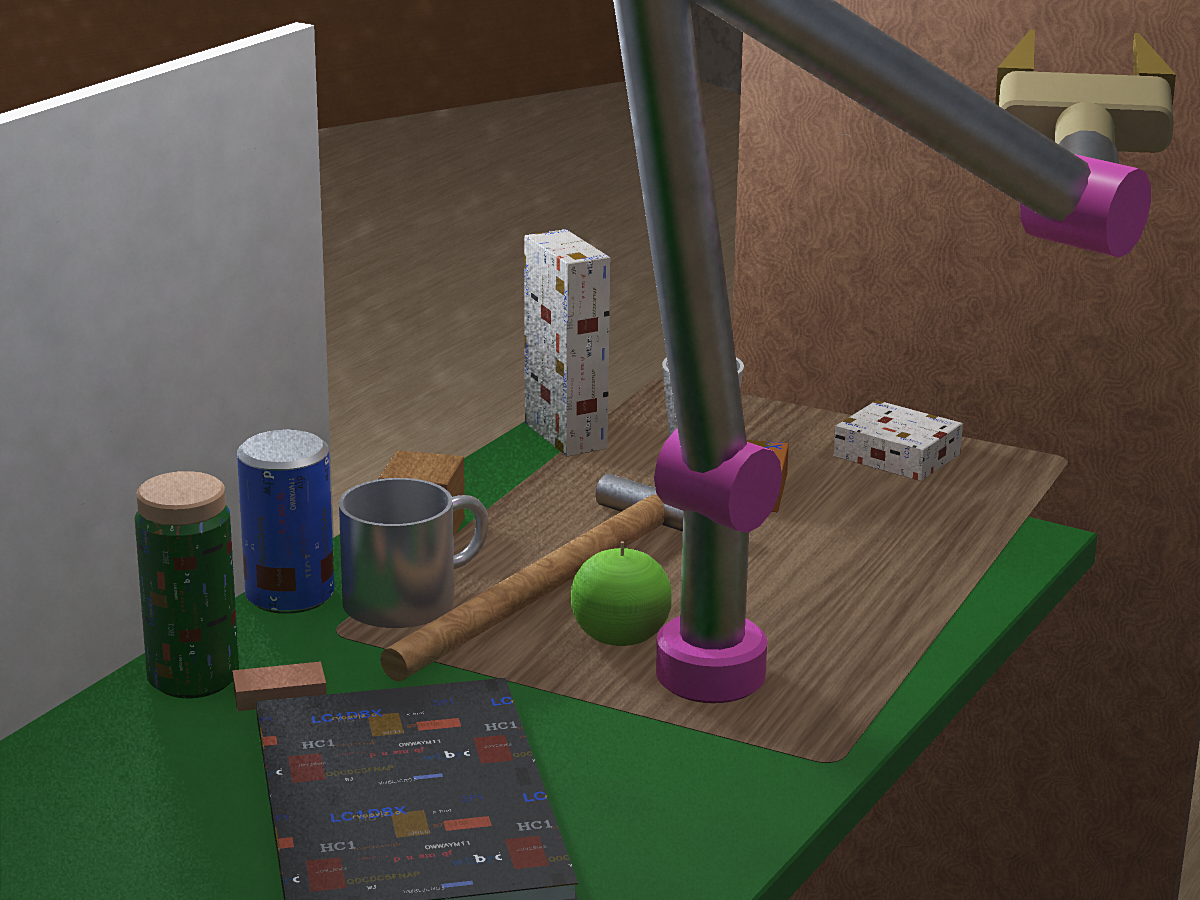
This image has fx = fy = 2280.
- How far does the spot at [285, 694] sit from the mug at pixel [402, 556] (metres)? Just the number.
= 0.14
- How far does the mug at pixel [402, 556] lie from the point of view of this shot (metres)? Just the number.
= 1.63
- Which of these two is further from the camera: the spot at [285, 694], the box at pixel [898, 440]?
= box at pixel [898, 440]
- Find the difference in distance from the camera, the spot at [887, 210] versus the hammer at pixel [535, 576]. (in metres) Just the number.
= 0.54
